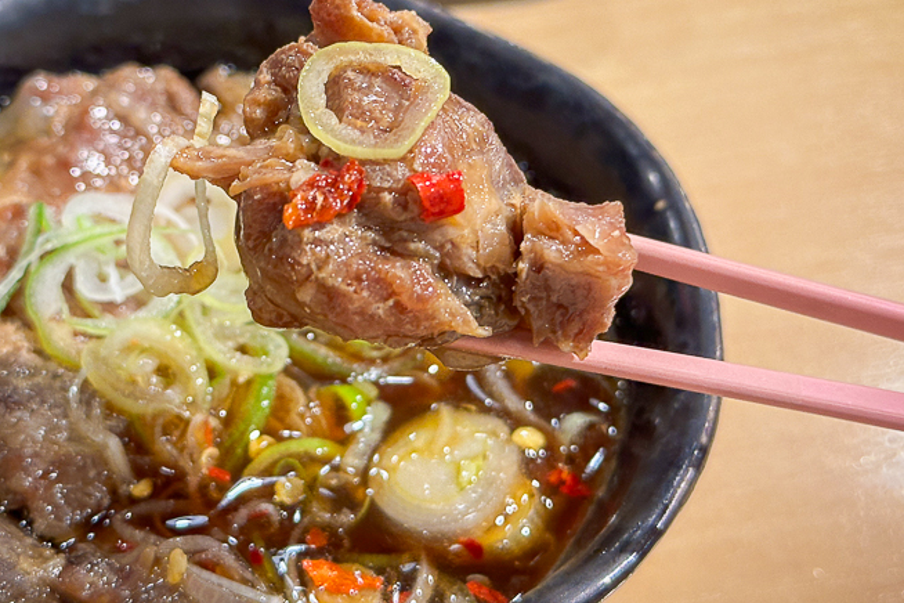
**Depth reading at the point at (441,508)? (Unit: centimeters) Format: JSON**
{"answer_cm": 19}

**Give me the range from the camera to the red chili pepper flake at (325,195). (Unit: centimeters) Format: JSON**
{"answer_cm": 16}

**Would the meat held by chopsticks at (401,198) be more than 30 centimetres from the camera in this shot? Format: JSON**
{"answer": false}

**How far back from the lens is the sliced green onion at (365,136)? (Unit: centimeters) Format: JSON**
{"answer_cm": 16}

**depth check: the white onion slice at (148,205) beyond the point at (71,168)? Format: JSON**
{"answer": false}

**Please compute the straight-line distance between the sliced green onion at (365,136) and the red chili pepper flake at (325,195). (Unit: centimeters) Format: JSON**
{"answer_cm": 1}

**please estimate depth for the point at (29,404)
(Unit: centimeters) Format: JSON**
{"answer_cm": 20}

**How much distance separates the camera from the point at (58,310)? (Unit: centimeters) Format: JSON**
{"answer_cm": 21}

